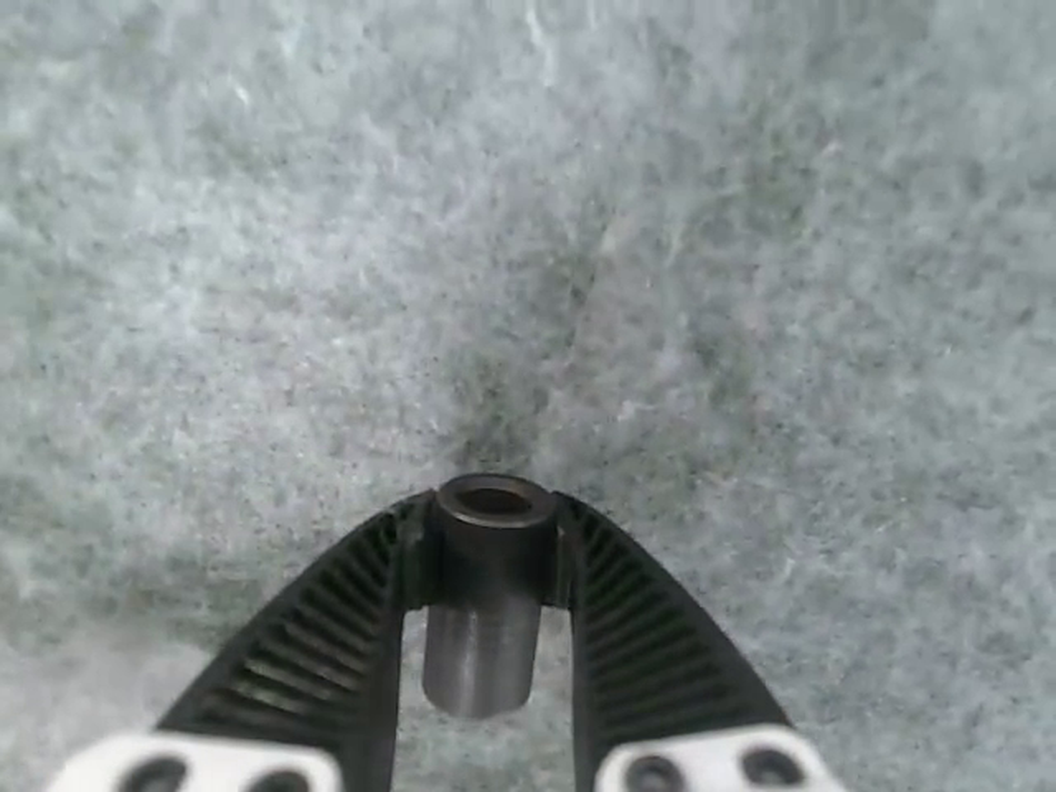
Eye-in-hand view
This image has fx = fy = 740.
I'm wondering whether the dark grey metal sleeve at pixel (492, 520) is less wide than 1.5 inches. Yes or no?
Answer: Yes
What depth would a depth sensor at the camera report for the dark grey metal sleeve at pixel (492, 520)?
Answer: 4 inches
